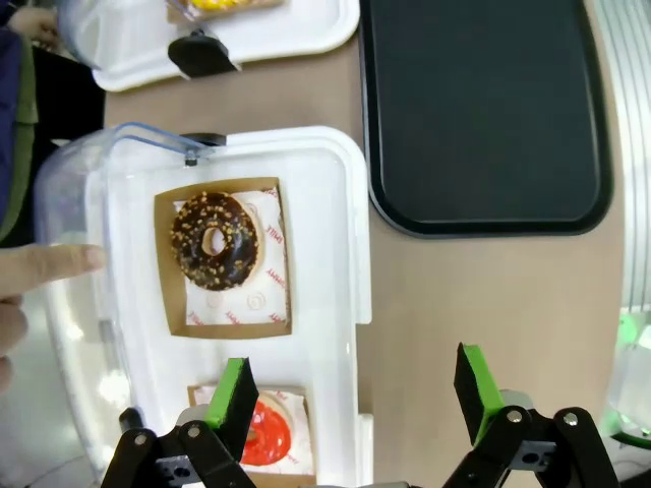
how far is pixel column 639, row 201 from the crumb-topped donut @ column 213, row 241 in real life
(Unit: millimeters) Just about 572mm.
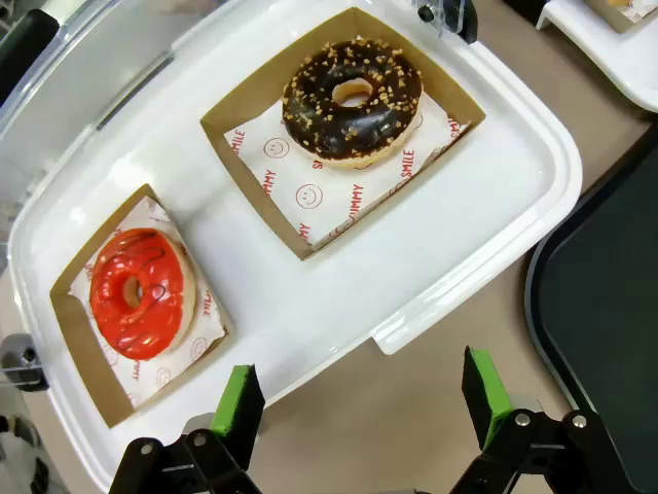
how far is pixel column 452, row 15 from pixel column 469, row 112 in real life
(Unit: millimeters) Just about 65mm.
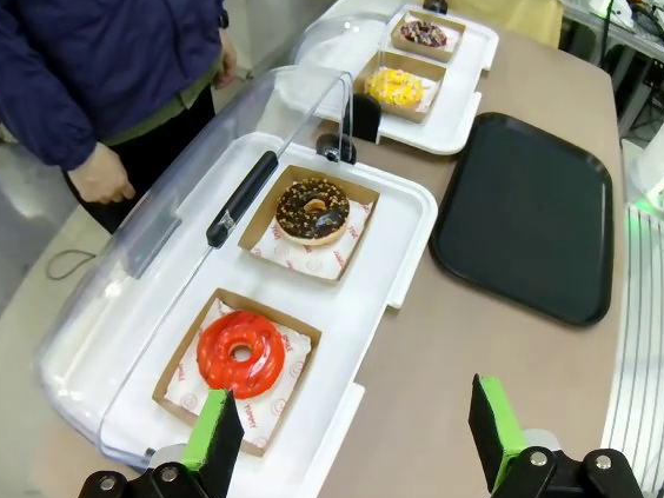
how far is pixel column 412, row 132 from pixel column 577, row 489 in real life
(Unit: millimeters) Just about 611mm.
